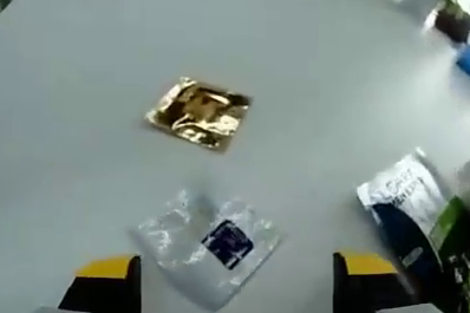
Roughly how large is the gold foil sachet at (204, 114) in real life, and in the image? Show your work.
Actual size: about 6.7 cm
Endpoints: (159, 99), (239, 126)
Apparent size = sqrt((239 - 159)^2 + (126 - 99)^2) = 84 px
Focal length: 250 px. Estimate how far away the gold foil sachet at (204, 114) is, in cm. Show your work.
Depth = focal length * actual size / apparent size = 250 * 6.7 / 84 = 19.9 cm
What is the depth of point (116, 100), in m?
0.19
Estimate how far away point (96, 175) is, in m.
0.15
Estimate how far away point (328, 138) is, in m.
0.19
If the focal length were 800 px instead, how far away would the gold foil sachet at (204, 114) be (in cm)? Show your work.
Depth = focal length * actual size / apparent size = 800 * 6.7 / 84 = 63.8 cm
